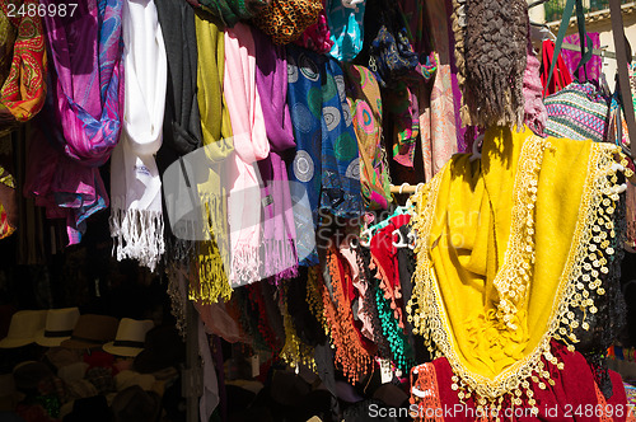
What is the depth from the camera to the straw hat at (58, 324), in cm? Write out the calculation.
Edges: (66, 308), (51, 347)
True size across the view ≈ 22.6 cm
Size in the image = √((66 - 51)² + (347 - 308)²) = 42 px
Focal length ≈ 570 px
Depth = focal length × true size / size in the image = 570 × 22.6 / 42 = 306.7 cm
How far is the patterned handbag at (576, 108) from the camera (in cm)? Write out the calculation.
Edges: (544, 106), (609, 106)
True size across the view ≈ 31.1 cm
Size in the image = 609 - 544 = 65 px
Depth = focal length × true size / size in the image = 570 × 31.1 / 65 = 272.7 cm
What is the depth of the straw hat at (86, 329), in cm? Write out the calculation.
Edges: (60, 345), (119, 320)
True size across the view ≈ 34.8 cm
Size in the image = √((119 - 60)² + (345 - 320)²) = 64 px
Depth = focal length × true size / size in the image = 570 × 34.8 / 64 = 309.9 cm
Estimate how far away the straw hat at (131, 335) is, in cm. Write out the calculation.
Edges: (102, 349), (152, 321)
True size across the view ≈ 31.5 cm
Size in the image = √((152 - 102)² + (349 - 321)²) = 57 px
Depth = focal length × true size / size in the image = 570 × 31.5 / 57 = 315.0 cm
